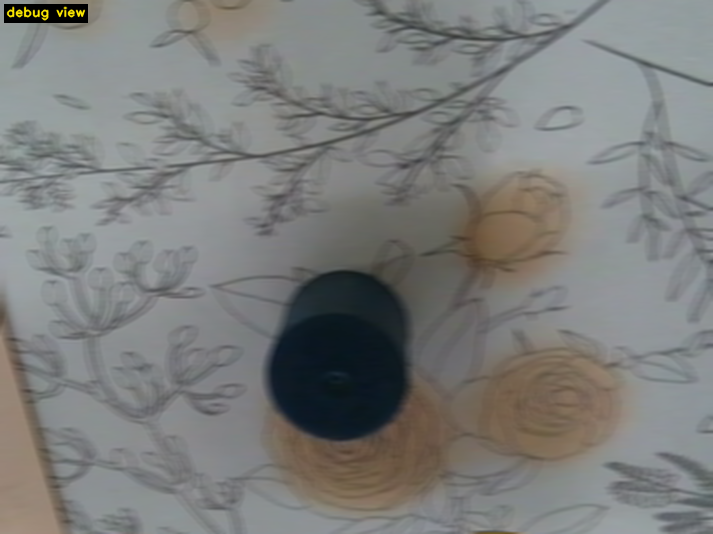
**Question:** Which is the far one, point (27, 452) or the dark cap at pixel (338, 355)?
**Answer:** point (27, 452)

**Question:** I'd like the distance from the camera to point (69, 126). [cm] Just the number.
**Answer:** 13.0

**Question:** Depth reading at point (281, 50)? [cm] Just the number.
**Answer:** 12.5

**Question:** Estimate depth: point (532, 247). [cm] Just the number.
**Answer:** 13.3

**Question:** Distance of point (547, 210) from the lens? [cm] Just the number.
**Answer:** 13.1

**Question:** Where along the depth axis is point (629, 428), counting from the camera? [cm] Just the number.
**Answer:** 14.3

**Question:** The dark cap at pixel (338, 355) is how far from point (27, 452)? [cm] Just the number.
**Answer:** 8.6

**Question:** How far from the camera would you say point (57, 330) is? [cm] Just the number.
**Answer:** 14.3

